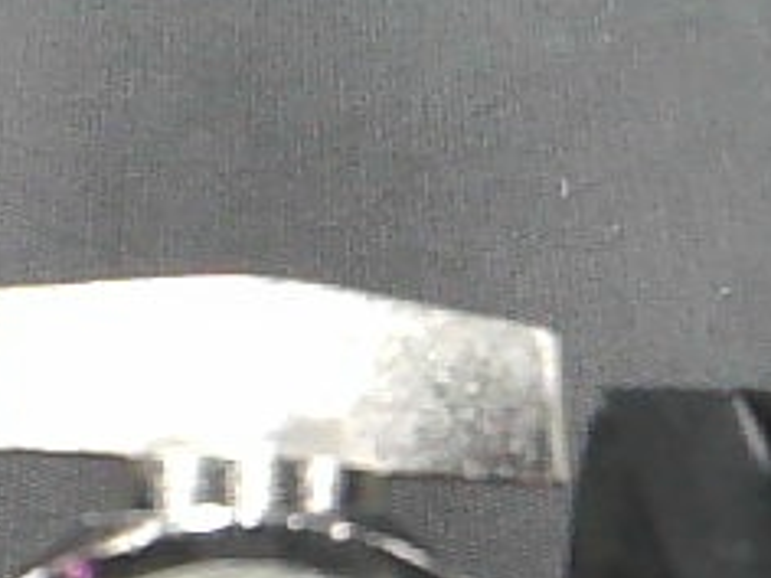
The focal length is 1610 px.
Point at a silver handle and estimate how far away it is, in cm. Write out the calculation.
Location: (256, 383)
Endpoints: (251, 275), (251, 511)
Size in the image = 511 - 275 = 236 px
Physical size ≈ 1.7 cm
Distance from the camera = focal length * physical size / size in the image = 1610 * 1.7 / 236 = 11.6 cm
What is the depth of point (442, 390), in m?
0.11
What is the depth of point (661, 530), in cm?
9.5
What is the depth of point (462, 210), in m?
0.40
